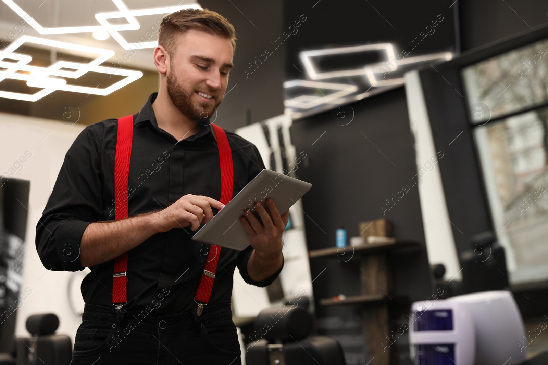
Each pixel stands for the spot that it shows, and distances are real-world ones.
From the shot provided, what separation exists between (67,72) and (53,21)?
1.46 ft

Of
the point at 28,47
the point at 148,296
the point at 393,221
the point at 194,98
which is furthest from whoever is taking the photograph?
the point at 393,221

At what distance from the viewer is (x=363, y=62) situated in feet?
12.9

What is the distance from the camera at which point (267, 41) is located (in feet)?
15.4

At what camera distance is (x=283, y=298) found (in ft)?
13.6

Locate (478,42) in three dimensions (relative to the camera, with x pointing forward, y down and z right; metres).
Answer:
(3.41, -1.07, 1.56)

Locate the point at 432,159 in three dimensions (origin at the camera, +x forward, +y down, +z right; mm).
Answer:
(3332, -173, 1179)

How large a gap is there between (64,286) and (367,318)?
95.1 inches

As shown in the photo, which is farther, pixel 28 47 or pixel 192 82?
pixel 28 47

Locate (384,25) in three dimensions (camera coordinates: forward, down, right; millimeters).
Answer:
(3770, -1323, 933)

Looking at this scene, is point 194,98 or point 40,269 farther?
point 40,269

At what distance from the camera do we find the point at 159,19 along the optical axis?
3182mm

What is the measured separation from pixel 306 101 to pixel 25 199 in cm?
264

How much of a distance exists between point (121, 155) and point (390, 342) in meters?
3.01

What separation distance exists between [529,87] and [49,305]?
385 cm

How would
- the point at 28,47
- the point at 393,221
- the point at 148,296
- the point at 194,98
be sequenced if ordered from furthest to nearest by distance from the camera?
the point at 393,221 → the point at 28,47 → the point at 194,98 → the point at 148,296

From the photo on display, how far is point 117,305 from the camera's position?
1.12 metres

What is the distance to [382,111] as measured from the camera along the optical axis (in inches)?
154

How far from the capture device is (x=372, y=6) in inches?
152

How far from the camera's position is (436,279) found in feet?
10.6

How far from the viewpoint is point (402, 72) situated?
364 cm

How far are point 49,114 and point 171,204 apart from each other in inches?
95.6
